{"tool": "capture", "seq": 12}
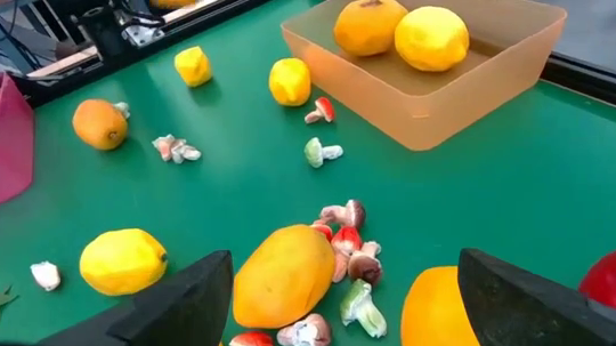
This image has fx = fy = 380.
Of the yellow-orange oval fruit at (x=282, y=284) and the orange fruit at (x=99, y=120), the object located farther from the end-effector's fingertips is the orange fruit.
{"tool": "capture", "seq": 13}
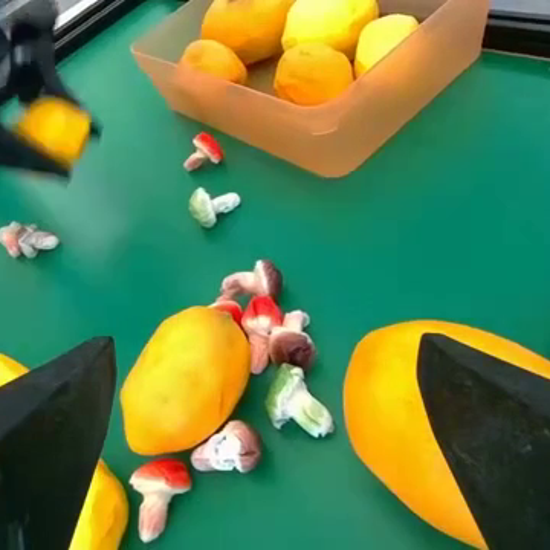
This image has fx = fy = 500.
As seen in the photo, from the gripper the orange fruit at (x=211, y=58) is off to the left.
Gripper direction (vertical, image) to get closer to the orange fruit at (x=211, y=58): up.
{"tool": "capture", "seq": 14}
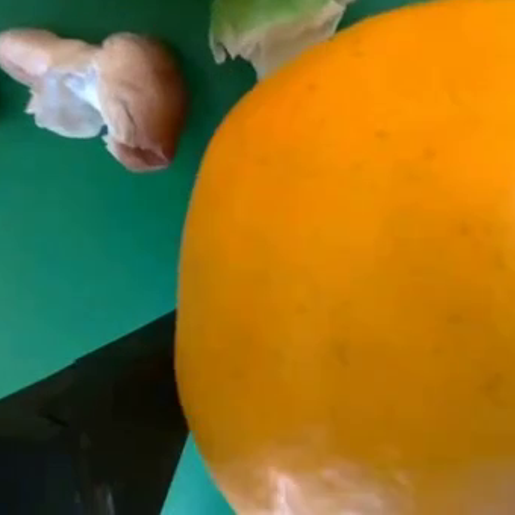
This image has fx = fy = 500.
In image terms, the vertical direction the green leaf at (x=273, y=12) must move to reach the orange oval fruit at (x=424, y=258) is down.
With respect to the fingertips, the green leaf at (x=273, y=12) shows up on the left side of the frame.
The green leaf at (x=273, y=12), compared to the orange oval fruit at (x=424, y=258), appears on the left side in the image.
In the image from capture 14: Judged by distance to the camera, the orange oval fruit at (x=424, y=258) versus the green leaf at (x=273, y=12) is closer.
